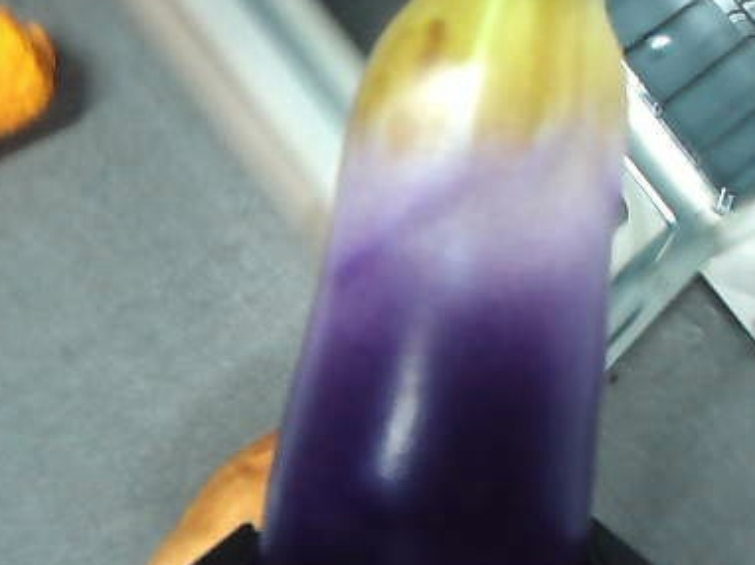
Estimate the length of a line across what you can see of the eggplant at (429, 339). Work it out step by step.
Physical size ~ 3.3 cm
Edge pixels: (308, 333), (604, 348)
Size in pixels = sqrt((604 - 308)**2 + (348 - 333)**2) = 296 px
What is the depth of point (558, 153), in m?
0.10
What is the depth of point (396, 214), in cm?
9.4
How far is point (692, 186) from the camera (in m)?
0.36
